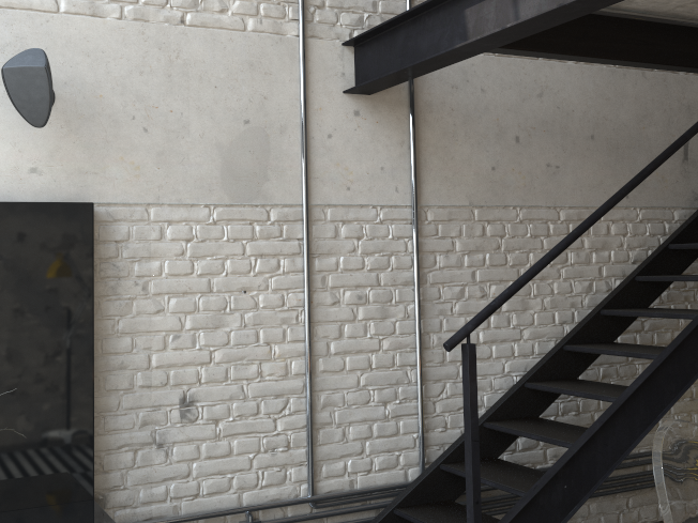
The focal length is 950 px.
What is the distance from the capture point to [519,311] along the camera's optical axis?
16.0ft

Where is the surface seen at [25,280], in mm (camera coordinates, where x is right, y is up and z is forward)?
(-1251, -71, 3737)

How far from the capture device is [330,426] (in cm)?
440

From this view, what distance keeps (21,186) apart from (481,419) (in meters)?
2.30

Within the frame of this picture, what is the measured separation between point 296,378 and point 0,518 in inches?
52.2

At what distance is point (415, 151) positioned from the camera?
4574 mm

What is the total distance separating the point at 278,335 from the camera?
14.1ft

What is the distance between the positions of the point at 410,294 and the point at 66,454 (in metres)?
1.70

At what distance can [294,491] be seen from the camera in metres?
4.32

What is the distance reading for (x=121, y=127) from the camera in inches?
157

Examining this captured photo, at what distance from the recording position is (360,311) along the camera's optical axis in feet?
14.7

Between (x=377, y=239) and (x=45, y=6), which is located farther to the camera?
(x=377, y=239)

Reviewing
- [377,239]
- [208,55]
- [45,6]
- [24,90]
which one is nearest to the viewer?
[24,90]

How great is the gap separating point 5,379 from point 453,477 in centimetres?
199

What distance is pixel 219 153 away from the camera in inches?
164

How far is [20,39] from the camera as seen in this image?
3820 mm

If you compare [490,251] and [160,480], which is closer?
[160,480]

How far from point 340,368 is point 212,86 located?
4.63ft

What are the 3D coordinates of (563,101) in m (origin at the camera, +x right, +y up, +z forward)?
(1.16, 0.86, 5.01)

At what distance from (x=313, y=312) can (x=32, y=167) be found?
137 cm

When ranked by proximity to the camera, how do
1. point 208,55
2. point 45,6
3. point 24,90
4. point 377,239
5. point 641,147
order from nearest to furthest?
point 24,90 < point 45,6 < point 208,55 < point 377,239 < point 641,147

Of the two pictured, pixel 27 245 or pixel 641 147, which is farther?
pixel 641 147

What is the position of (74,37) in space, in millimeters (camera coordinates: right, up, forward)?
(-1136, 926, 3910)
